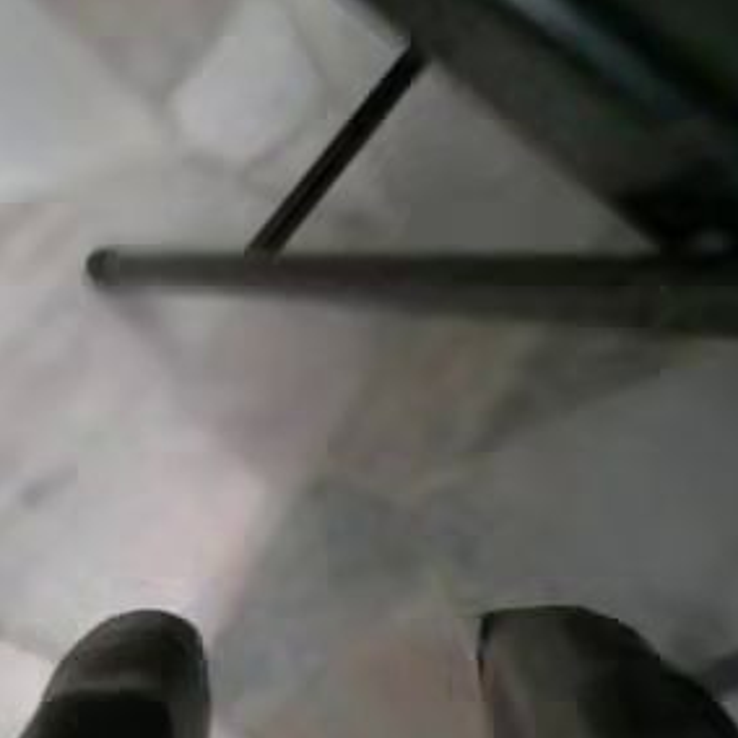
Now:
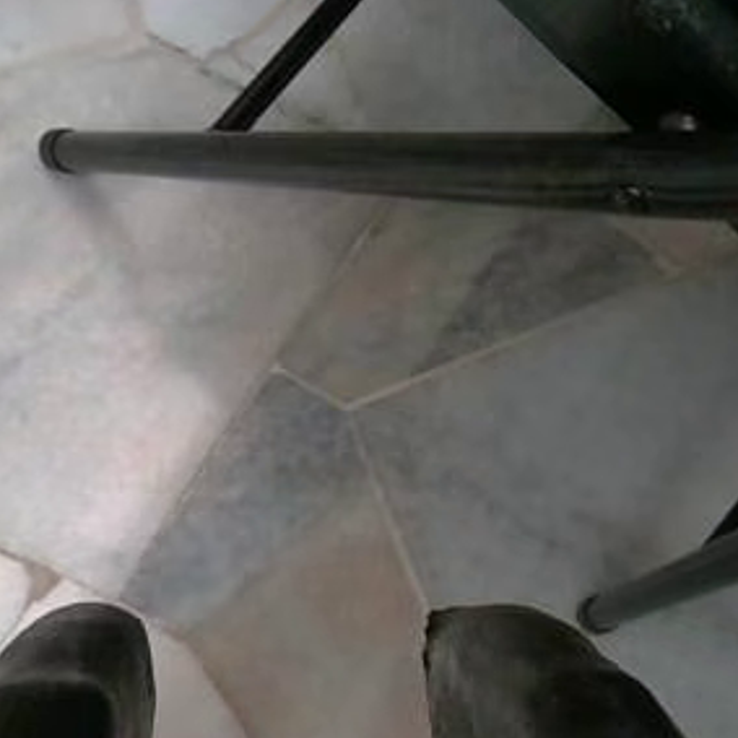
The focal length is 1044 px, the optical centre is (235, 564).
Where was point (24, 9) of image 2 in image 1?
[67, 136]
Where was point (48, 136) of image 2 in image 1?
[94, 256]
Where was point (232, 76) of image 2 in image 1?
[271, 185]
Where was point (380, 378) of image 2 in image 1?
[432, 468]
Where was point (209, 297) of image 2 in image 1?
[257, 399]
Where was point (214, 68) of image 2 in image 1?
[252, 178]
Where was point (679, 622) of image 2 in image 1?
out of view
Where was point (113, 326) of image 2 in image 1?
[164, 433]
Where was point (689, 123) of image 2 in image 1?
[721, 242]
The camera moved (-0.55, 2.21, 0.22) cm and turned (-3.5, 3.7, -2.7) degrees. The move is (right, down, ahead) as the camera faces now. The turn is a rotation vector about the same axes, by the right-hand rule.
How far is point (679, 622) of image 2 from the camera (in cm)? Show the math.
In image 1: out of view, so can't triangulate
Estimated depth ≈ 67.3 cm
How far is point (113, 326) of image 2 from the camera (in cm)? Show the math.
In image 1: (164, 433)
Lens distortion: small
Without the rotation = (164, 433) rotated by (3.5, -3.7, 2.7) degrees = (103, 362)
Parallax in y = 362 − 326 = 36 px
Pixels from centre = 362 − 564 = -202 px
Depth = (focal length × move down − pixels from centre × move ahead) ÷ parallax = (1044 × 2.21 − (-202) × 0.22) ÷ 36 = (2307.24 − (-44.44)) ÷ 36 = 2351.68 ÷ 36 = 65.3 cm
